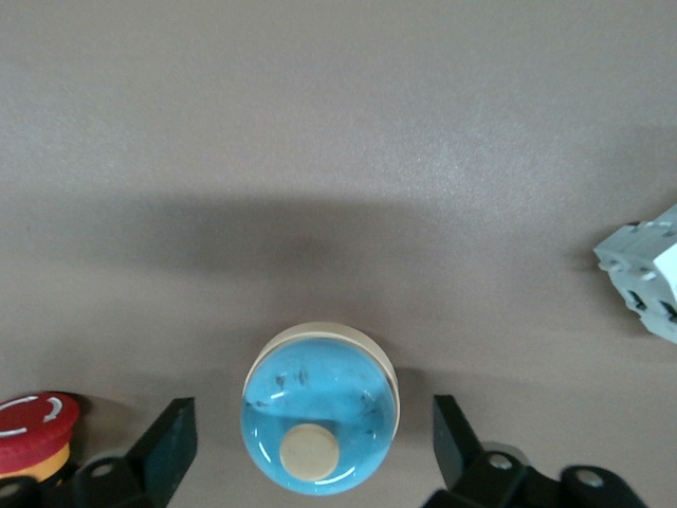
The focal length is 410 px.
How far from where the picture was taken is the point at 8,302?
0.18m

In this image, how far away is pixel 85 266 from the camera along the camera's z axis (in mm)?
172

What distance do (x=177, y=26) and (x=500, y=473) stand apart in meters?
0.18

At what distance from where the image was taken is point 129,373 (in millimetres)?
177

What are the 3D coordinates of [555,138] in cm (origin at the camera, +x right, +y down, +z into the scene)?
(8.1, -4.4, 15.3)

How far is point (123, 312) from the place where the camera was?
173mm

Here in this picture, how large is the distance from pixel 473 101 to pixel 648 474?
0.553ft

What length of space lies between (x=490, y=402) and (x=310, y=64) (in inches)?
6.03

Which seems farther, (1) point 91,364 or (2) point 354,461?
(1) point 91,364

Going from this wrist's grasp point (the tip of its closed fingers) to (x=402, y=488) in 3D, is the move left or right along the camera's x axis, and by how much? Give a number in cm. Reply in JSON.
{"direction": "right", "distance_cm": 3.7}

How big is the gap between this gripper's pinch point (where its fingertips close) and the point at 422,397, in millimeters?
45

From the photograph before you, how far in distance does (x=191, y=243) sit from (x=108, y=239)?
3.6cm

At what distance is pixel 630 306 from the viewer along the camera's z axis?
0.508 ft

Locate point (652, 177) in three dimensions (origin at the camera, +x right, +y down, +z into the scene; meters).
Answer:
(0.118, -0.030, 0.153)

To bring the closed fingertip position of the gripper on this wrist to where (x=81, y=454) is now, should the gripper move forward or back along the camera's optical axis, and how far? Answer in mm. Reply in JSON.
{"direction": "forward", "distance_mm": 20}

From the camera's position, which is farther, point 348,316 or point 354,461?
point 348,316

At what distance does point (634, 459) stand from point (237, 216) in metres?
0.19

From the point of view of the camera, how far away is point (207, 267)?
0.17m

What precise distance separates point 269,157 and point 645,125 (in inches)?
5.61

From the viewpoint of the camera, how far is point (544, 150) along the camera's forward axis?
0.15 meters

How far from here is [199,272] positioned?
0.554ft

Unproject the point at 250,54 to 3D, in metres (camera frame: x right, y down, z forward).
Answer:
(-0.035, -0.077, 0.156)

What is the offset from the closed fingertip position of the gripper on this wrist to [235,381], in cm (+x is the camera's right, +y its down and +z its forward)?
(-3.4, -0.6, 1.1)

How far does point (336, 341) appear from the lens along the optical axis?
0.16m

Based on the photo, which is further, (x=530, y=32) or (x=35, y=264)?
(x=35, y=264)
